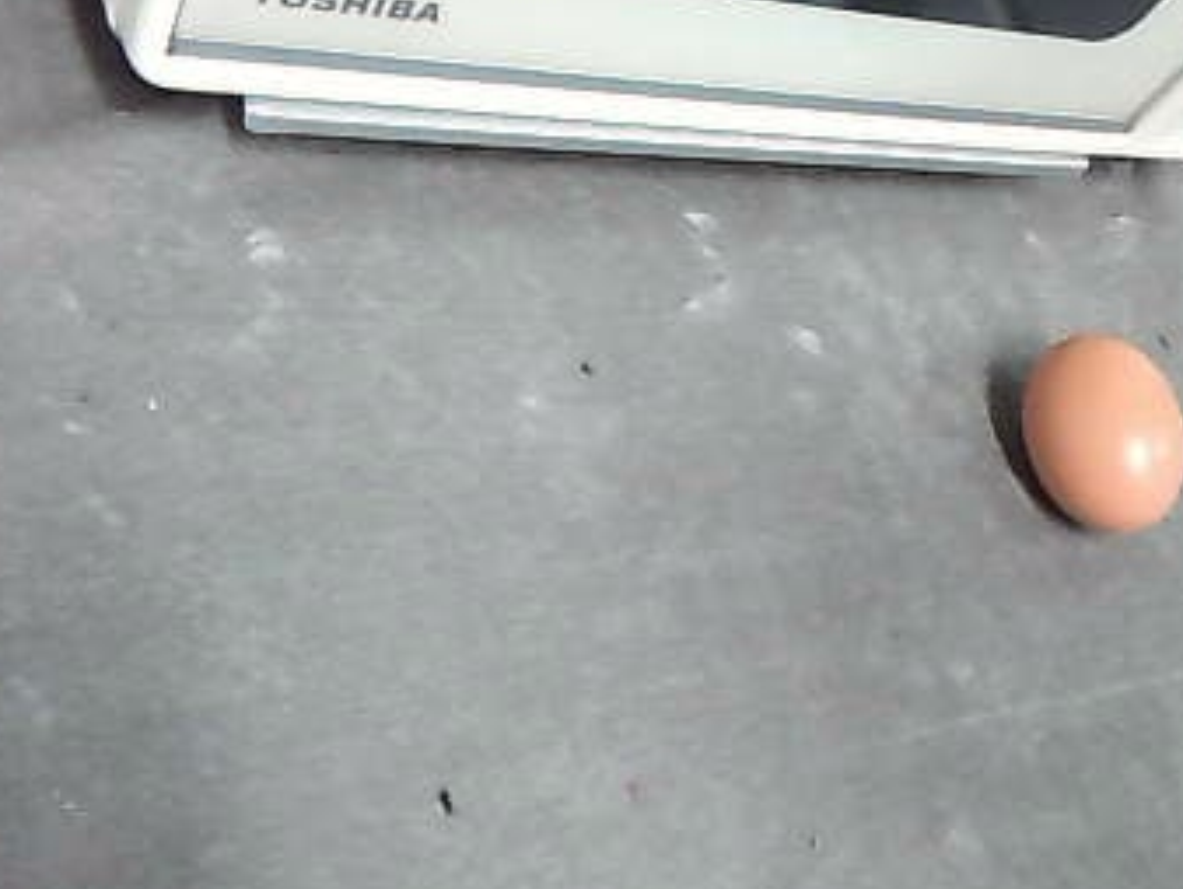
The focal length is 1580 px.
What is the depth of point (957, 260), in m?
0.489
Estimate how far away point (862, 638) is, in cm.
40.3
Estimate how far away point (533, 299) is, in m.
0.400
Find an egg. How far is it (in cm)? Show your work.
Pixel: (1100, 411)
Edge pixels: (1104, 337), (1104, 526)
Size in the image = 526 − 337 = 189 px
Actual size ≈ 5.6 cm
Depth = focal length × actual size ÷ size in the image = 1580 × 5.6 ÷ 189 = 46.8 cm
